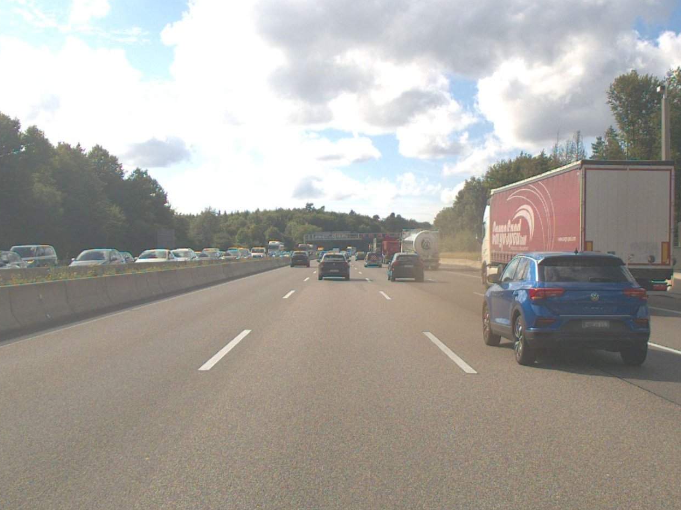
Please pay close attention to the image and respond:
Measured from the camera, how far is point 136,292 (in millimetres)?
26727

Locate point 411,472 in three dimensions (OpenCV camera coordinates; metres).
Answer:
(0.49, 1.45, 6.14)

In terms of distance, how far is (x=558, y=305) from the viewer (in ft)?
35.1

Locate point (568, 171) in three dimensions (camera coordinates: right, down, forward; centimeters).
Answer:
(654, -227, 2508)

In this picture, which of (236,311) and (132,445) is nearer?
(132,445)

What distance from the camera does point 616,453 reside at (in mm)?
6737

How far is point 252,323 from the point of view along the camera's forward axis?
18748mm

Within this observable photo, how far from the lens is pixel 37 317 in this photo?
17.9m

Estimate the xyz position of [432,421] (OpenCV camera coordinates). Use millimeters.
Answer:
(838, 1442, 8007)

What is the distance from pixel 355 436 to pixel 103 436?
6.81ft

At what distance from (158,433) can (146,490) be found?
1.87 metres

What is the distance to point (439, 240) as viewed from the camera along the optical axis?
78150 mm

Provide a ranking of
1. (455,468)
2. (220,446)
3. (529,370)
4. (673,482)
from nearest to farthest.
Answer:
(673,482)
(455,468)
(220,446)
(529,370)

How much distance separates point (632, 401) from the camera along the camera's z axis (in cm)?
911

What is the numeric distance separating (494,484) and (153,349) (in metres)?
8.86

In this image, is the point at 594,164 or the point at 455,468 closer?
the point at 455,468

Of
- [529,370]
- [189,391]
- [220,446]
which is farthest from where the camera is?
[529,370]

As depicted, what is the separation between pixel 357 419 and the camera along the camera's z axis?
8123mm

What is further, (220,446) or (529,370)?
(529,370)

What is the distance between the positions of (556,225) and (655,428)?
19.3 meters

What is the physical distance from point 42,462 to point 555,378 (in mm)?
6484

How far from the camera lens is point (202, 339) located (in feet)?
50.3

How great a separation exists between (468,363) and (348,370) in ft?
6.05
